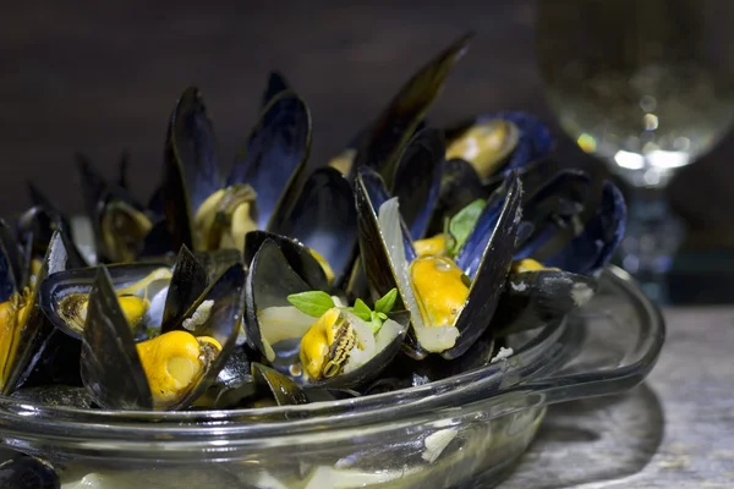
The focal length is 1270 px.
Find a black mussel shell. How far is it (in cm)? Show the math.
Location: (470, 258)
Endpoints: (360, 234), (507, 273)
Size in pixels = sqrt((507 - 360)**2 + (273 - 234)**2) = 152 px
Physical size ~ 4.4 cm
Depth = focal length * physical size / size in pixels = 1270 * 4.4 / 152 = 36.8 cm
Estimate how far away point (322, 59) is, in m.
0.81
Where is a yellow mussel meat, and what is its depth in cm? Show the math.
Location: (175, 363)
Endpoints: (149, 385), (208, 336)
Size in pixels = sqrt((208 - 149)**2 + (385 - 336)**2) = 77 px
Physical size ~ 2.0 cm
Depth = focal length * physical size / size in pixels = 1270 * 2.0 / 77 = 33.0 cm
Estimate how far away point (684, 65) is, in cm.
60.7
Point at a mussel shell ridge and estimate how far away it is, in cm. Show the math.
Location: (111, 352)
Endpoints: (96, 270), (124, 408)
Size in pixels = sqrt((124 - 96)**2 + (408 - 270)**2) = 141 px
Physical size ~ 3.6 cm
Depth = focal length * physical size / size in pixels = 1270 * 3.6 / 141 = 32.4 cm
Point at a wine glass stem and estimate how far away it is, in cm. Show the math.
Location: (651, 241)
Endpoints: (650, 187), (652, 298)
Size in pixels = sqrt((652 - 650)**2 + (298 - 187)**2) = 111 px
Physical size ~ 5.9 cm
Depth = focal length * physical size / size in pixels = 1270 * 5.9 / 111 = 67.5 cm
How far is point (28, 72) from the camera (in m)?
0.80
